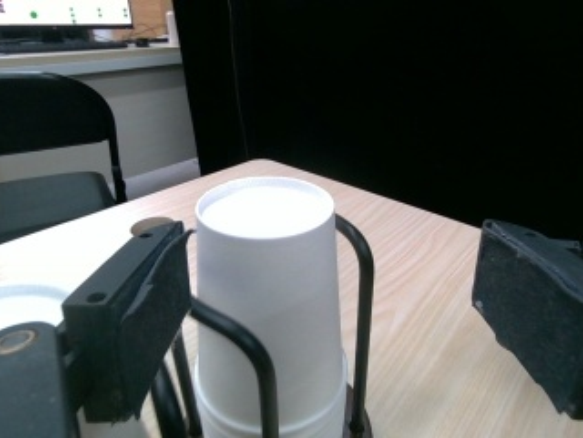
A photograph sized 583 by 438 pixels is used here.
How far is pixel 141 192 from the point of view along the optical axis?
164.0 cm

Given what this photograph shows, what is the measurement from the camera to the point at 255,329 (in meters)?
0.148

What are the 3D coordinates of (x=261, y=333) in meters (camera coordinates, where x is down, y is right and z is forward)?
(0.043, -0.011, 0.149)

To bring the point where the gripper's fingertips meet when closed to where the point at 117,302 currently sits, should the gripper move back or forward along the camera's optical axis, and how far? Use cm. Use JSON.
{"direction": "back", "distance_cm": 4.7}

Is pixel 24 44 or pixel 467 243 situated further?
pixel 24 44

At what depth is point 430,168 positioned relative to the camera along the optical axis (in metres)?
1.091

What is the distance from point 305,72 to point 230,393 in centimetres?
125.5

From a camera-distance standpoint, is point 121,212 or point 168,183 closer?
point 121,212

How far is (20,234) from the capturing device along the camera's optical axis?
0.913 m

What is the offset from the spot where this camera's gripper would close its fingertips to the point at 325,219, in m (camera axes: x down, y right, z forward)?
(-0.006, 0.002, 0.033)

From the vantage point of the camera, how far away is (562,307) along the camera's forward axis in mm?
71

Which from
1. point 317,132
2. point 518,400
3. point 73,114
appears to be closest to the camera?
point 518,400

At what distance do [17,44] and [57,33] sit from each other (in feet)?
0.560

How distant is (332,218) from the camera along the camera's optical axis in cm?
15.3

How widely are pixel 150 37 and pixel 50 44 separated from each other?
48.2 centimetres

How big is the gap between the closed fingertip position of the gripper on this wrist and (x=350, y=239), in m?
0.071

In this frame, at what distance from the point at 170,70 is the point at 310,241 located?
1.632 m

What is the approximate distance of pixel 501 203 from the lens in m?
0.989

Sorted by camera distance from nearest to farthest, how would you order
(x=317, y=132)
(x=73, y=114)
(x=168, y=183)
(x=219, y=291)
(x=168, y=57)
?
(x=219, y=291)
(x=73, y=114)
(x=317, y=132)
(x=168, y=57)
(x=168, y=183)

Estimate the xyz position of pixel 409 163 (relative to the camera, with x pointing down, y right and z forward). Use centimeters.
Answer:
(-15.9, 33.6, 112.8)

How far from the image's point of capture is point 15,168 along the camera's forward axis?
1.330m

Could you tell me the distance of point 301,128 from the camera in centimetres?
136.2

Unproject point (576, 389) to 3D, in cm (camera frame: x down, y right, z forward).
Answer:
(2.9, 4.9, 6.7)

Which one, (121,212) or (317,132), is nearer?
(121,212)

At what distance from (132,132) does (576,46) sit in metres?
1.434

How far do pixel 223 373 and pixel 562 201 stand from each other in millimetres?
989

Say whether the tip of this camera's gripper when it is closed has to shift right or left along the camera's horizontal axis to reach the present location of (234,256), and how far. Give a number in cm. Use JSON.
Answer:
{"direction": "left", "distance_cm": 3.1}
